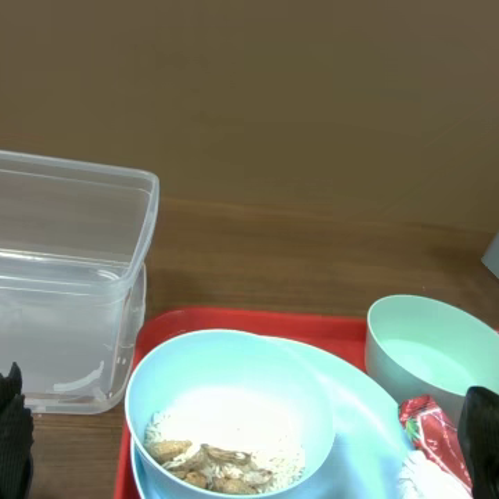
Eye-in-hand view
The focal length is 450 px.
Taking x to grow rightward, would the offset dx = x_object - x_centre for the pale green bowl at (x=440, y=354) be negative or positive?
positive
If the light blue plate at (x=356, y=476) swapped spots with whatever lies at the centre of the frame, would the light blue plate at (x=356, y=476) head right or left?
left
